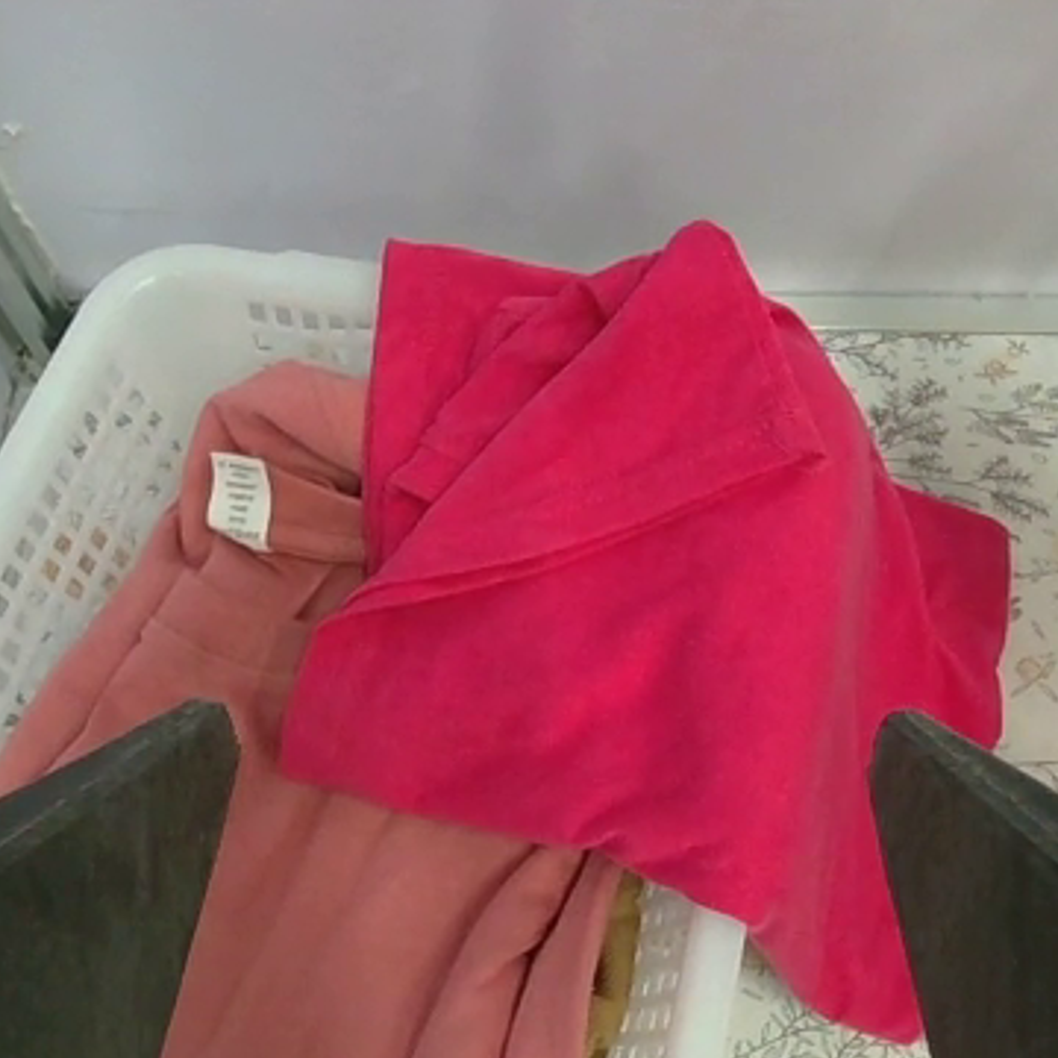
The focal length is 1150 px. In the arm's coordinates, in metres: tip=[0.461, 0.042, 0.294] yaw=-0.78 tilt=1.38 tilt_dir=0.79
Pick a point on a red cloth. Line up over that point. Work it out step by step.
Red cloth: pixel (653, 601)
Spot straight below the gripper: (544, 998)
Error right in the picture ≈ 0.032 m
Error up in the picture ≈ 0.108 m
Picture right, in the arm's axes = (cos(yaw), sin(yaw)) = (cos(-0.78), sin(-0.78)) = (0.711, -0.703)
Picture up, in the arm's axes = (-sin(yaw), cos(yaw)) = (0.703, 0.711)
Move = error right × picture right + error up × picture up = 0.032 × (0.711, -0.703) + 0.108 × (0.703, 0.711) = (0.099, 0.054) m
Target = tip + move = (0.461, 0.042) + (0.099, 0.054) = (0.560, 0.096) m
Length of the move = √(0.099² + 0.054²) = 0.113 m
Lined up before the move (within 0.02 m)? 0.113 ≥ 0.02, so no
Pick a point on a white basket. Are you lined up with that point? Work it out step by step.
White basket: pixel (183, 321)
Spot straight below the gripper: (544, 998)
Error right in the picture ≈ -0.136 m
Error up in the picture ≈ 0.233 m
Picture right, in the arm's axes = (cos(yaw), sin(yaw)) = (cos(-0.78), sin(-0.78)) = (0.711, -0.703)
Picture up, in the arm's axes = (-sin(yaw), cos(yaw)) = (0.703, 0.711)
Move = error right × picture right + error up × picture up = -0.136 × (0.711, -0.703) + 0.233 × (0.703, 0.711) = (0.067, 0.261) m
Target = tip + move = (0.461, 0.042) + (0.067, 0.261) = (0.528, 0.303) m
Length of the move = √(0.067² + 0.261²) = 0.269 m
Lined up (within 0.02 m)? 0.269 ≥ 0.02, so no
